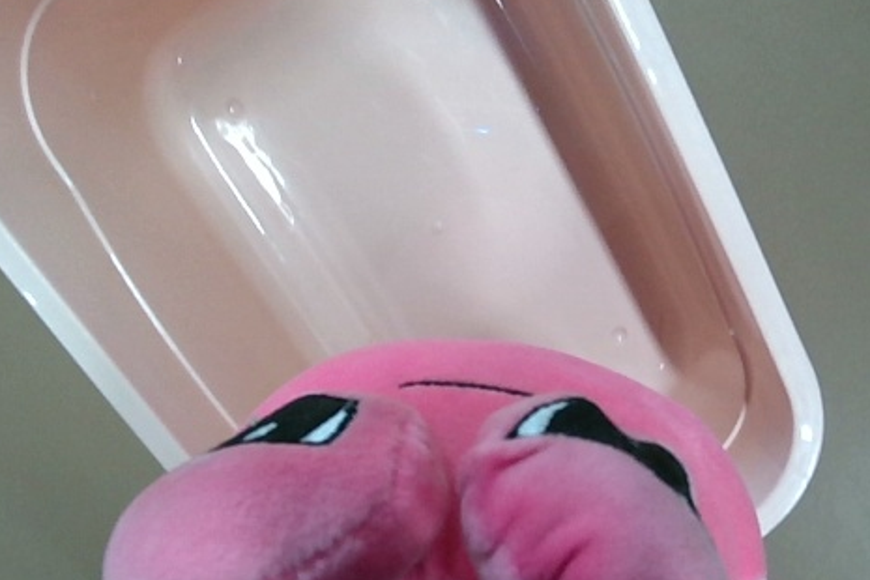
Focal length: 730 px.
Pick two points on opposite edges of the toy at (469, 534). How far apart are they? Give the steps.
Real size ≈ 14.0 cm
Edge pixels: (112, 537), (758, 533)
Size in the image = √((758 - 112)² + (537 - 533)²) = 646 px
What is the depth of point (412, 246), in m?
0.391
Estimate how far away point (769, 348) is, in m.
0.278
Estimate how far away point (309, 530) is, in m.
0.124
